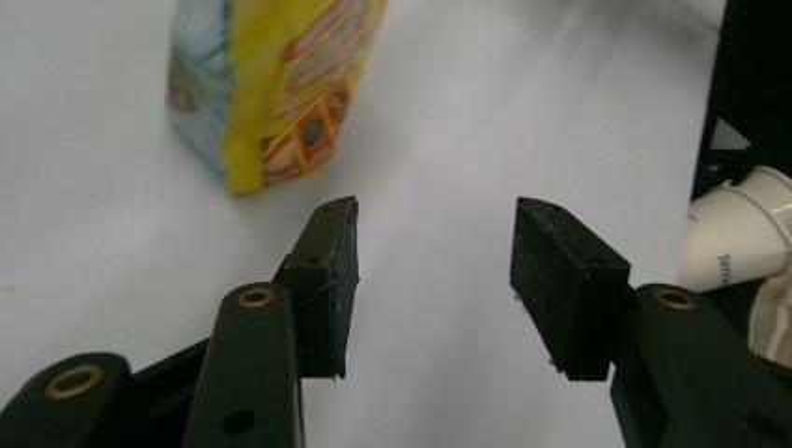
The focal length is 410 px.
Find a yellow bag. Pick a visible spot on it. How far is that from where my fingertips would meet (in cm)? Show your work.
Where the fingertips would meet: at (430, 251), depth ≈ 11.4 cm
Yellow bag: at (268, 55), depth ≈ 9.8 cm
Ahead = object depth - fingertip depth = 9.8 - 11.4 = -1.6 cm
Right of the fingertips ≈ -4.1 cm
Down from the fingertips ≈ -4.9 cm
Distance = sqrt(ahead^2 + right^2 + down^2) = sqrt((-1.6)^2 + (-4.1)^2 + (-4.9)^2) = 6.6 cm
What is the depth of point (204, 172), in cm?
16.6
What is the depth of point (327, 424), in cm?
14.7
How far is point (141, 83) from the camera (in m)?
0.172
